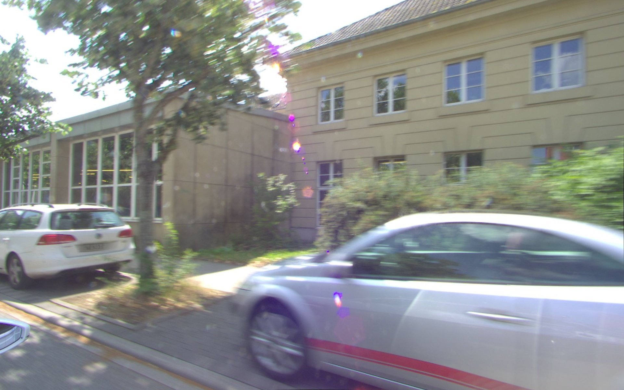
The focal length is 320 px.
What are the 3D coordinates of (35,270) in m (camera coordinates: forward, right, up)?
(5.42, -4.71, -1.13)

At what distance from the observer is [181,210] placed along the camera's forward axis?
949 centimetres

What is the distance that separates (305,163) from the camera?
14.1 metres

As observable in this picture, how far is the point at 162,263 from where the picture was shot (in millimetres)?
8112

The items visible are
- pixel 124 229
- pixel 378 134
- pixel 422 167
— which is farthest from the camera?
pixel 378 134

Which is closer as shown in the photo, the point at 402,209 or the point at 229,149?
the point at 402,209

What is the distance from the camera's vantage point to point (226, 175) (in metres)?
11.0

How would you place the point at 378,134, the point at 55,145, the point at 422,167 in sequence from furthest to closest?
the point at 55,145
the point at 378,134
the point at 422,167

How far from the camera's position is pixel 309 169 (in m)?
14.0

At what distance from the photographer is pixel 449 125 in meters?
11.1

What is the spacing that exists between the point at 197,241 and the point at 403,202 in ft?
21.5

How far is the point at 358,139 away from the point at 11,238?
1064 centimetres

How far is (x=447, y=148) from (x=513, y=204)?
20.6ft

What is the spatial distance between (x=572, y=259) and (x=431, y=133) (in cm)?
942

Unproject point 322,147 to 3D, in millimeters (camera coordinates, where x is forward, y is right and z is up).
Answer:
(13720, 442, 2209)

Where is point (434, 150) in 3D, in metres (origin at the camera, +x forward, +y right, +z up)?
(11.35, 4.33, 1.72)

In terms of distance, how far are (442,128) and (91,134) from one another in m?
13.1

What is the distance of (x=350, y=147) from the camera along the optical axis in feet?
42.8

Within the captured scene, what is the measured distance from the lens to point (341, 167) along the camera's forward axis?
16.1 metres

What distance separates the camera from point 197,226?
10.0 m

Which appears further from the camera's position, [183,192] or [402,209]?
[183,192]

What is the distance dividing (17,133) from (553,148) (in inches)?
680

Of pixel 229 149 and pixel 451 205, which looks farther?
pixel 229 149
